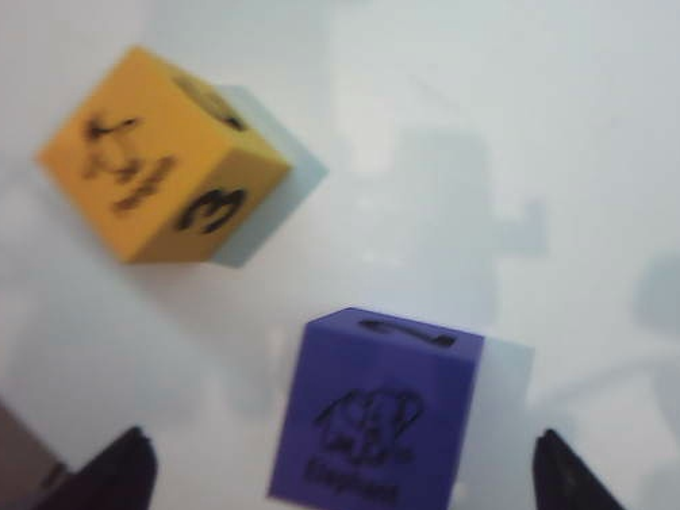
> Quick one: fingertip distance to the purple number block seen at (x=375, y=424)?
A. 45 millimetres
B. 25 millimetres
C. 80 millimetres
C
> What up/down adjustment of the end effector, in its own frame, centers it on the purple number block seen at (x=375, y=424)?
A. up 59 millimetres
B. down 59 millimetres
B
